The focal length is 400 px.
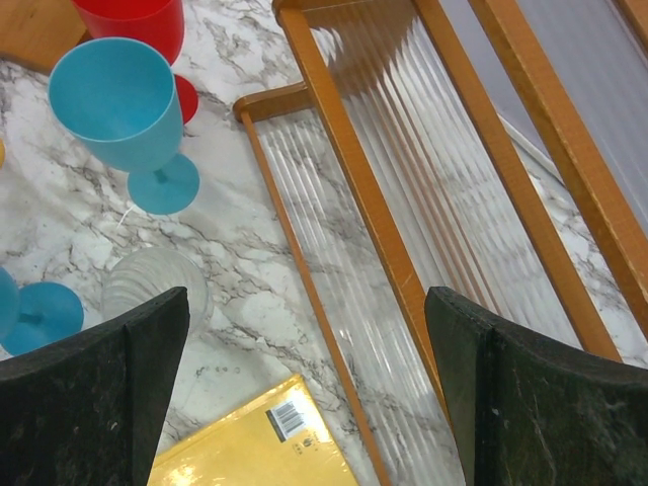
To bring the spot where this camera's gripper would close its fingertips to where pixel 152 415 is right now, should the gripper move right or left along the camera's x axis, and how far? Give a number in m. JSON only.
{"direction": "left", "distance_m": 0.044}

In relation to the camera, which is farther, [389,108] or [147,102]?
[389,108]

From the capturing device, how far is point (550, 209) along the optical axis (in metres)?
0.505

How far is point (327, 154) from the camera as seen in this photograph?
1.555 feet

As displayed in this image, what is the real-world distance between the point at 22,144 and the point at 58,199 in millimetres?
75

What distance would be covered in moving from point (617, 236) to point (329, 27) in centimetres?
29.7

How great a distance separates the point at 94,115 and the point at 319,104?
0.576ft

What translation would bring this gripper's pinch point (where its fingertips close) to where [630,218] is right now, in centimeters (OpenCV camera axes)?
(13.5, -2.9, 1.6)

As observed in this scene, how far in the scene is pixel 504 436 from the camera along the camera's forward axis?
8.8 centimetres

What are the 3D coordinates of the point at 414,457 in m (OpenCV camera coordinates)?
(0.090, 0.216, 0.402)

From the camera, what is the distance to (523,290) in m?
0.473

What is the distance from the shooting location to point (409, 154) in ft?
1.607

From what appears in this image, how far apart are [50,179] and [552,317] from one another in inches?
22.91

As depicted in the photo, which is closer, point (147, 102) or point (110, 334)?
point (110, 334)

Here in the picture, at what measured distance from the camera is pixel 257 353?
404mm

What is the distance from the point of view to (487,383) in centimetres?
9.6

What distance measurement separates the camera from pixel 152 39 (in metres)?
0.317

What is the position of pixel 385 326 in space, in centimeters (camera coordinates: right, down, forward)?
(6.4, 8.8, 43.2)

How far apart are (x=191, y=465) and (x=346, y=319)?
7.86 inches

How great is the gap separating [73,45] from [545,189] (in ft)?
1.922

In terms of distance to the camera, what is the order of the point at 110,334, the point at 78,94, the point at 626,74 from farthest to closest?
the point at 78,94 > the point at 626,74 > the point at 110,334

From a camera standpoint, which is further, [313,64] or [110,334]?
[313,64]

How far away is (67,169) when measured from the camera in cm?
41.9

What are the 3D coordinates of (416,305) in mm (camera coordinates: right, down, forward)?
(63, 42, 279)

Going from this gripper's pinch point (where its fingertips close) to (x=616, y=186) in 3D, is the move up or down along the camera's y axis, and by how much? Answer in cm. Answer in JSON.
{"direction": "up", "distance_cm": 4.3}

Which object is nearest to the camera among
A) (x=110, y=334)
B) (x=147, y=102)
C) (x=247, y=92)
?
(x=110, y=334)

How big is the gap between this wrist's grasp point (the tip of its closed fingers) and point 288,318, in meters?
0.277
